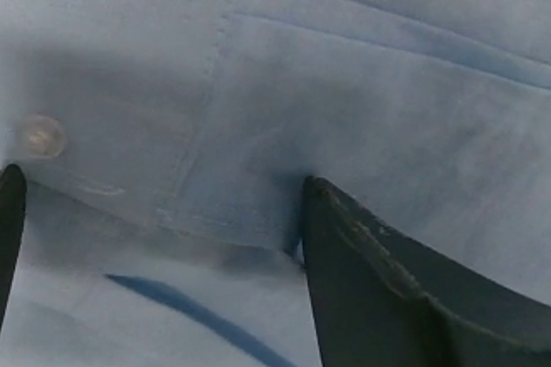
Input: What is the current distance between the fingertips and the small pale button seen at <41, 136>?
A: 52mm B: 30mm
Output: B
